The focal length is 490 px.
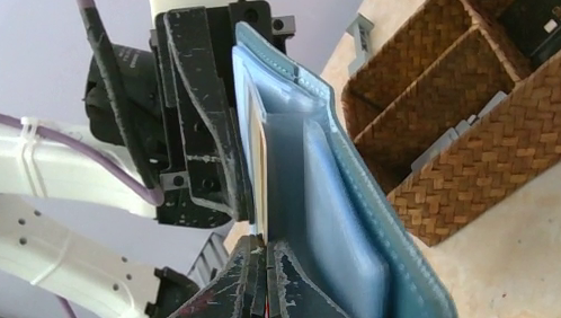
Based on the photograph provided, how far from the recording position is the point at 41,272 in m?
0.462

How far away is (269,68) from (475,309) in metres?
0.286

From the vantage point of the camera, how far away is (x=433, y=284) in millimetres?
94

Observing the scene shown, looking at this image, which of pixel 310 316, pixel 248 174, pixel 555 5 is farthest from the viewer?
pixel 555 5

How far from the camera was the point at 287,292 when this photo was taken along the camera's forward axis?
9.5cm

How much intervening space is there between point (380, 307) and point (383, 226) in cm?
1.8

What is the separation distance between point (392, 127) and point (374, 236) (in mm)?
353

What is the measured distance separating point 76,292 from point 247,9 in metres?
0.362

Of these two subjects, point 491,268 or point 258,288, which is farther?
point 491,268

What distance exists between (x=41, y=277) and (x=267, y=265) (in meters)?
0.430

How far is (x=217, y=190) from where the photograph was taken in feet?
0.808

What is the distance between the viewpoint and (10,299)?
79.9 centimetres

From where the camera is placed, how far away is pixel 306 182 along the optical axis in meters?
0.134

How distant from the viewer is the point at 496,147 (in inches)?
13.60

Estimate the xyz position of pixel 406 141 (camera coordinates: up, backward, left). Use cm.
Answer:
(1.6, -46.1, -11.8)

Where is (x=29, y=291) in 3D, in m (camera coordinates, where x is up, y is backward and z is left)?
(-0.222, -0.804, 0.421)

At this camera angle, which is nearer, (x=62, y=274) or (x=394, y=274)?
(x=394, y=274)

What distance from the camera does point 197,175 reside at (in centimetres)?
25.4

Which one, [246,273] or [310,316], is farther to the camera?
[246,273]

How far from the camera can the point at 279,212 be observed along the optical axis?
0.451 feet

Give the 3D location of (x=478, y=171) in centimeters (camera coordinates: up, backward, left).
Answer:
(-1.0, -36.1, -14.6)

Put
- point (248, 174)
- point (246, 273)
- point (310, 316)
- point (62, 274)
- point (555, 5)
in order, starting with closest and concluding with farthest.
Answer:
point (310, 316)
point (246, 273)
point (248, 174)
point (555, 5)
point (62, 274)

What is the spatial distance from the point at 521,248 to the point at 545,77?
12.3cm
